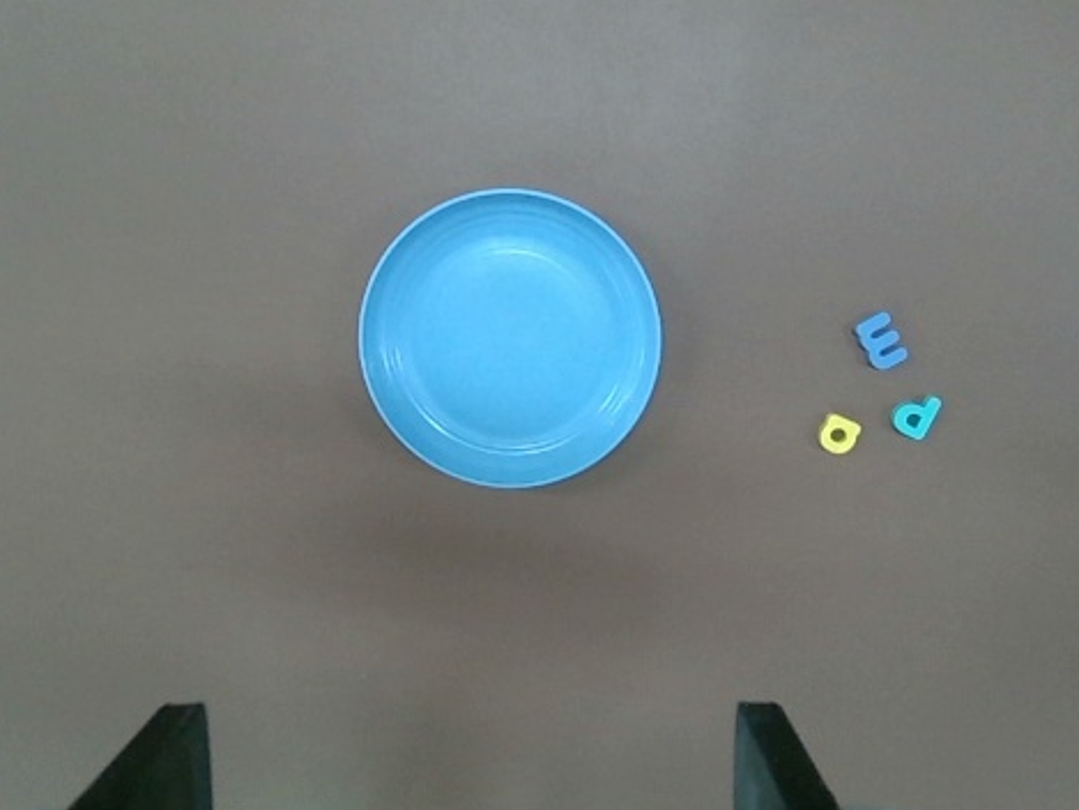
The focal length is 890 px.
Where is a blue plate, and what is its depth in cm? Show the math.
Location: (511, 327)
Opposite edges: (360, 338), (659, 338)
Size in pixels = 659 - 360 = 299 px
Physical size ~ 19.6 cm
Depth = focal length * physical size / size in pixels = 890 * 19.6 / 299 = 58.3 cm
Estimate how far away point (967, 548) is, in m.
0.629
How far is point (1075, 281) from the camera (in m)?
0.591
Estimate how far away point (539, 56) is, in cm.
57.1
